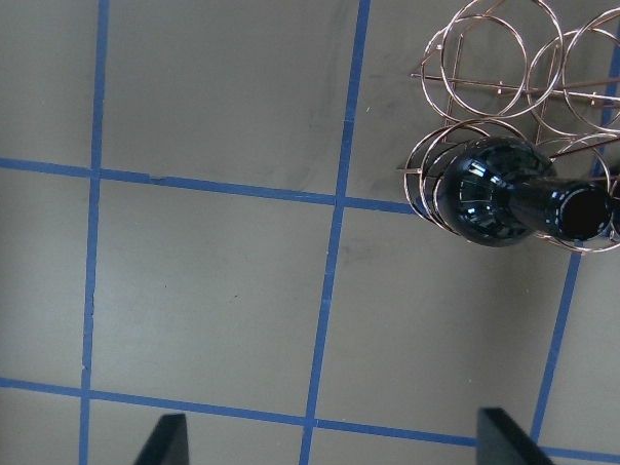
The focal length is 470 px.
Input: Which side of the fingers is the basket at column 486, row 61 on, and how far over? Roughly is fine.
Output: Right by 17cm.
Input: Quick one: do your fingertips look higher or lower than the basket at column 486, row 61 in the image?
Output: Lower.
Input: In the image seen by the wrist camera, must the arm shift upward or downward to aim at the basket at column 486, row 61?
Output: Up.
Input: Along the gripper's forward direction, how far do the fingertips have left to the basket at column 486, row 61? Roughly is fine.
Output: 30cm.
